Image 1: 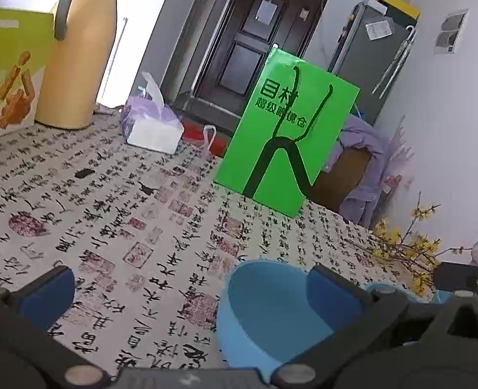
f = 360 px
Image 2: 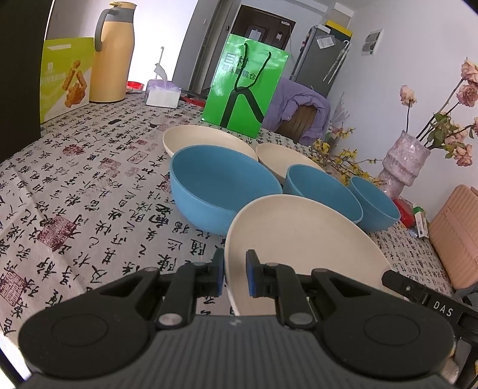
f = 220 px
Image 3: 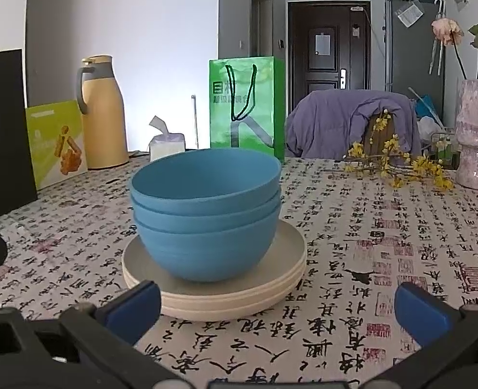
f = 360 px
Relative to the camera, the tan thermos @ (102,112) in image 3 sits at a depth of 96 cm.
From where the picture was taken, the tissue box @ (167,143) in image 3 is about 103 cm away.
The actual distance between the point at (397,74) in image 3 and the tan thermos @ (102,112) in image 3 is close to 304 cm.
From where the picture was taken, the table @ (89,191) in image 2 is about 28 cm away.
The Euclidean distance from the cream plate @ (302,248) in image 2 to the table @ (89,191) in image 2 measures 30 cm.
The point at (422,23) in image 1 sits 279 cm from the camera.
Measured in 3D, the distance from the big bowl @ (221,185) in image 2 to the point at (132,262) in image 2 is 18 cm.
